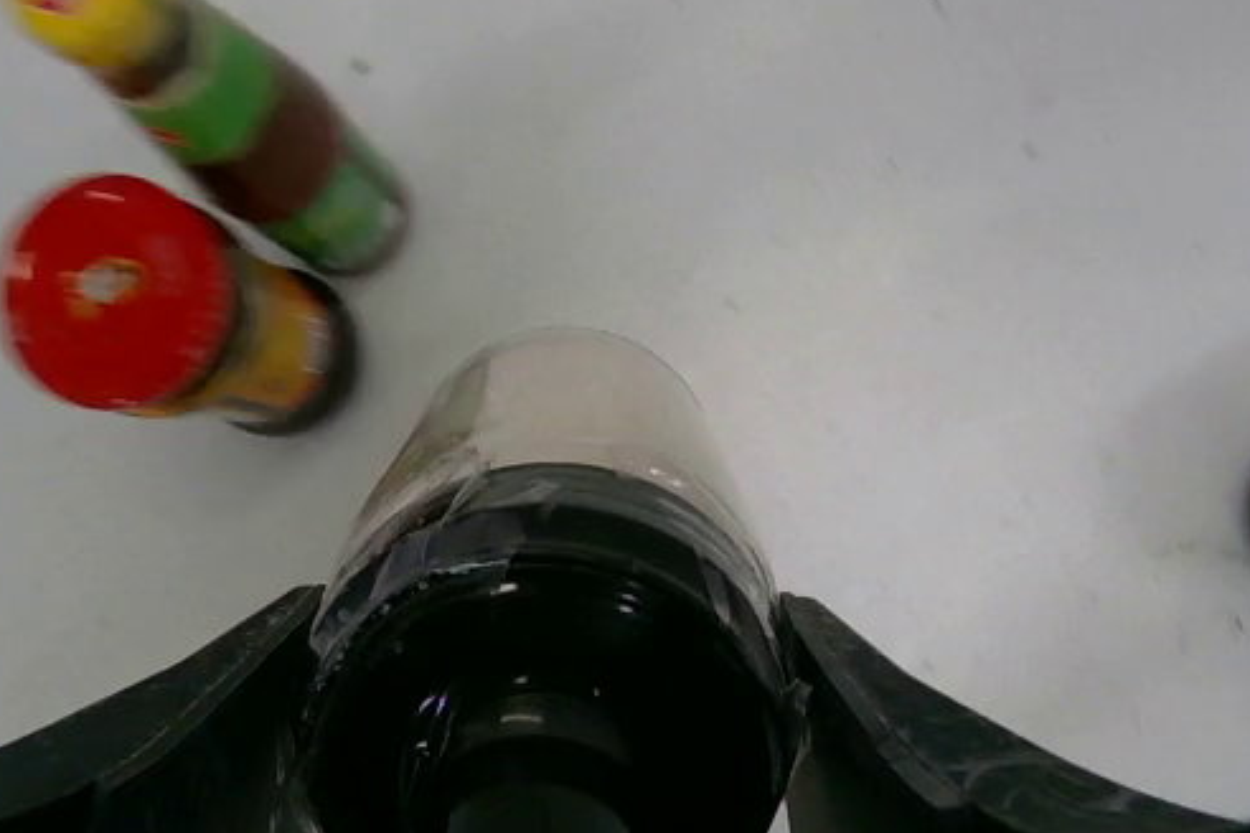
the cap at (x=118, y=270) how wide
Maybe 66 millimetres.

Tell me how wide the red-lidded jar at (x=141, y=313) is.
I'd put it at 59 millimetres.

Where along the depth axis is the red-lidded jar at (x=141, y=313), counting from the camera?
It's about 274 millimetres away.

